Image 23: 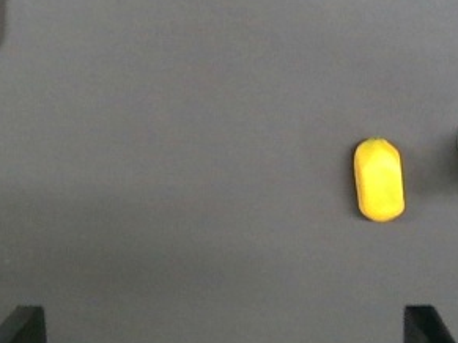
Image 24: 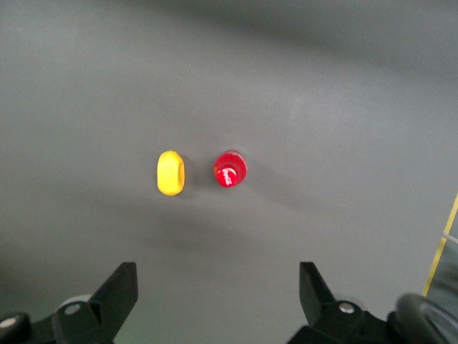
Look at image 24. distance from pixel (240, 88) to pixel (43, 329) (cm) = 46.3
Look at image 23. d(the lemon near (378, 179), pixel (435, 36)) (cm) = 15.4
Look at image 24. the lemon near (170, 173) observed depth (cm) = 47.7
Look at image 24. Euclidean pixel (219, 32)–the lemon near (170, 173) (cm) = 26.6
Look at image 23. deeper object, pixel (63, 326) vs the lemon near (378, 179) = pixel (63, 326)
